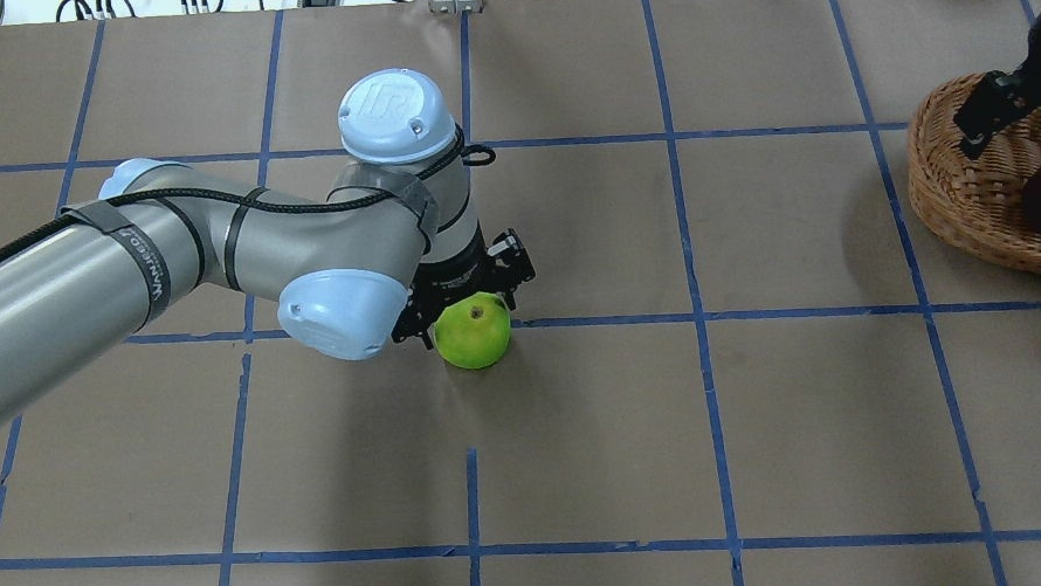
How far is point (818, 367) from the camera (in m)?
0.840
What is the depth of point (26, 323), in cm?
40.3
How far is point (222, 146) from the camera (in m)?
0.999
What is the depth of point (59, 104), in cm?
104.3
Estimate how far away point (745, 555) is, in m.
0.772
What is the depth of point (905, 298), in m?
0.869
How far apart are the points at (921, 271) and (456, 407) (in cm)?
52.3
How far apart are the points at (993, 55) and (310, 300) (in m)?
0.942
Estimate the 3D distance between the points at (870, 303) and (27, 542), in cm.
90.1
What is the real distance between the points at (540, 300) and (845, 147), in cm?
40.5
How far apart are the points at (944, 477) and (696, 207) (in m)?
0.375
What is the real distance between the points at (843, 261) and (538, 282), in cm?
33.5
